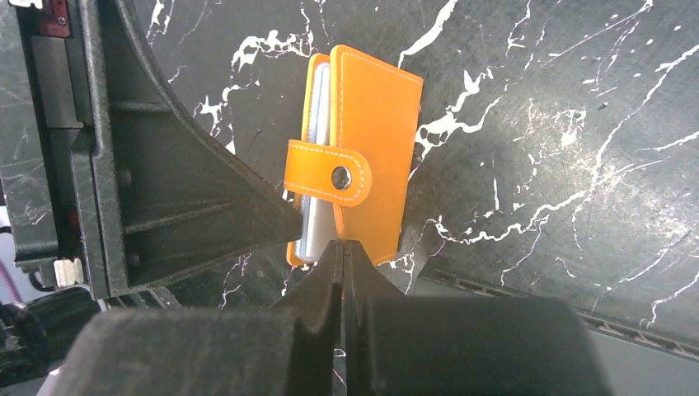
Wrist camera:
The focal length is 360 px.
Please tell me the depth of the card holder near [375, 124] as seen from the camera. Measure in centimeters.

15.9 centimeters

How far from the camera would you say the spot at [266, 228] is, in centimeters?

15.5 centimeters

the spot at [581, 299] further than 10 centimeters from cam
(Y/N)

Y

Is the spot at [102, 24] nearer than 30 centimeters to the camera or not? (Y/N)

Y

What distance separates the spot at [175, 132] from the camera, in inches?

4.8 inches

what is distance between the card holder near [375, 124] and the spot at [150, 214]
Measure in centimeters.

9.6 centimeters

